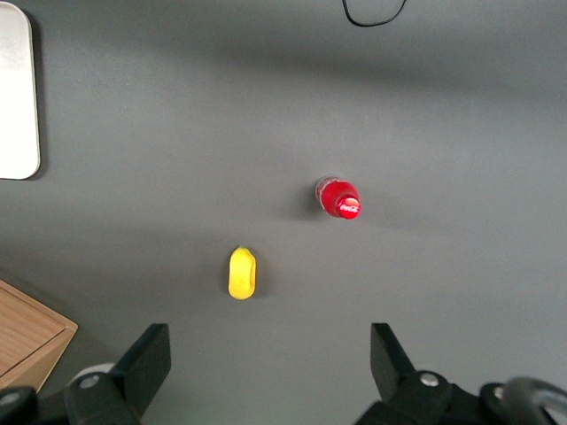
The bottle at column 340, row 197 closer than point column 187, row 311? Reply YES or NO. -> YES
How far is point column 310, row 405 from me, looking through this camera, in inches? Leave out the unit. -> 27.1
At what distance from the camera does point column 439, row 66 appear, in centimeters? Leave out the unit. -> 57.0
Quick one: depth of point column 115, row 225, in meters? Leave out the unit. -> 0.594
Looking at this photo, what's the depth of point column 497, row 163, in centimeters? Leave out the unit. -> 60.7
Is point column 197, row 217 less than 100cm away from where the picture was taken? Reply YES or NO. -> YES
